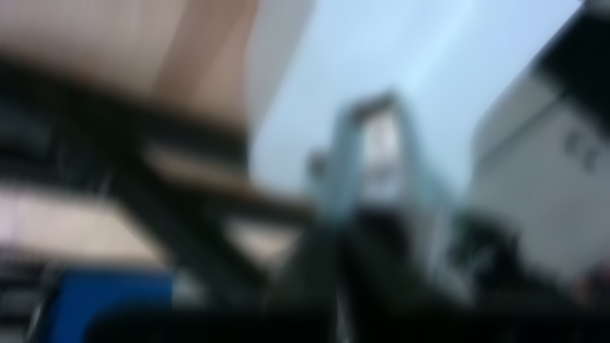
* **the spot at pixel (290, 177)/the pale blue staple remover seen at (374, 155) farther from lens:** the spot at pixel (290, 177)
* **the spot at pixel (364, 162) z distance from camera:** 11.4 centimetres
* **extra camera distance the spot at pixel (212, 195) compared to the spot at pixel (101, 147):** 8.6 centimetres
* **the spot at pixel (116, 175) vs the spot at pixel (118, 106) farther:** the spot at pixel (118, 106)
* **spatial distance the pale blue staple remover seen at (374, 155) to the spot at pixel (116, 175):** 11.1 centimetres
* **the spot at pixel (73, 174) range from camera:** 14.4 centimetres
